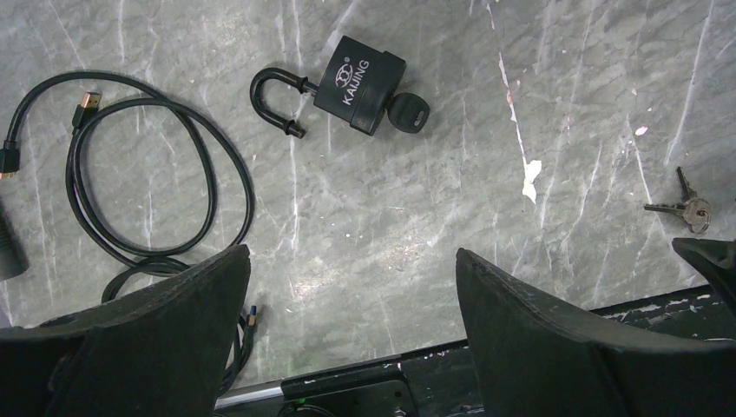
Query: What 3D move in camera directions (left/right, up/down, forward/back) takes the key at (406, 114) to the position of the black padlock at (360, 84)?
Result: 0.032 metres left; 0.018 metres up; 0.008 metres back.
Query: Is a gripper opening of 0.04 metres wide enough to fit around the key? Answer yes or no.
Result: Yes.
